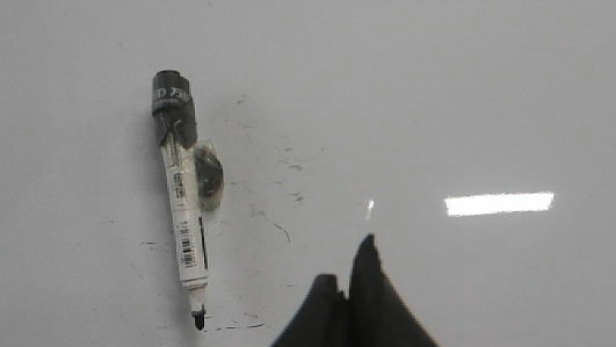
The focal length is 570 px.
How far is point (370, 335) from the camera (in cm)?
9.8
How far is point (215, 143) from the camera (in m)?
0.33
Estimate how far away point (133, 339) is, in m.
0.31
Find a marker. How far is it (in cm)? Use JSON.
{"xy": [173, 110], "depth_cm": 30.1}
